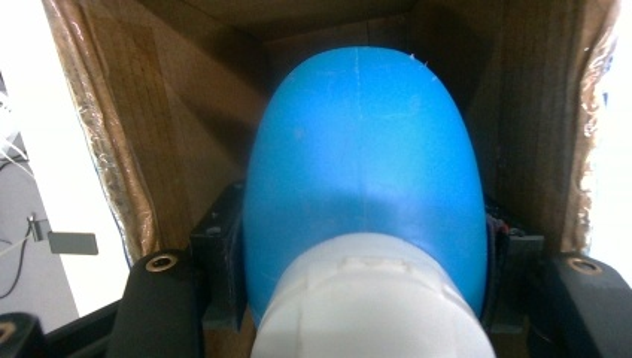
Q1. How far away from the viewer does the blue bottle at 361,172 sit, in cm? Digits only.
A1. 7.0

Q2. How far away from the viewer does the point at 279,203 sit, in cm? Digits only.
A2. 7.5

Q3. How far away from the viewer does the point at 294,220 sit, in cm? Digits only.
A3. 7.4

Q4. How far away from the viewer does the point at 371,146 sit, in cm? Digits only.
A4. 7.1

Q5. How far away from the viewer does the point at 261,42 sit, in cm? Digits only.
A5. 19.7

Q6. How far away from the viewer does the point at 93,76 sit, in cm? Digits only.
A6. 6.6

